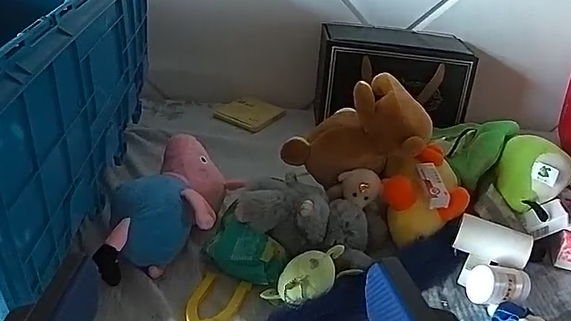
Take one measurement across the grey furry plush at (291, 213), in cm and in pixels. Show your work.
True size ≈ 16.5 cm
Endpoints: (243, 190), (364, 250)
Size in pixels = √((364 - 243)² + (250 - 190)²) = 135 px
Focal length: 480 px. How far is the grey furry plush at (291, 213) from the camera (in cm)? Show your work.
Depth = focal length · true size / size in pixels = 480 · 16.5 / 135 = 58.7 cm
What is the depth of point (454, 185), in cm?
61.0
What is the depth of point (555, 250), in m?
0.53
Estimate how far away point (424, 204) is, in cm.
55.5
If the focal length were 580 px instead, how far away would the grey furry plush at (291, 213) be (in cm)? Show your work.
Depth = focal length · true size / size in pixels = 580 · 16.5 / 135 = 70.9 cm
